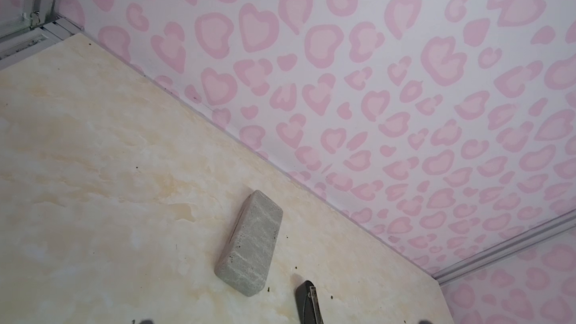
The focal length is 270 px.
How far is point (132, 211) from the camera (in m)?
0.340
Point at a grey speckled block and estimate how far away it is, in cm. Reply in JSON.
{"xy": [249, 250], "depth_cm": 38.3}
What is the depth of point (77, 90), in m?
0.385
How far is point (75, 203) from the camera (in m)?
0.303
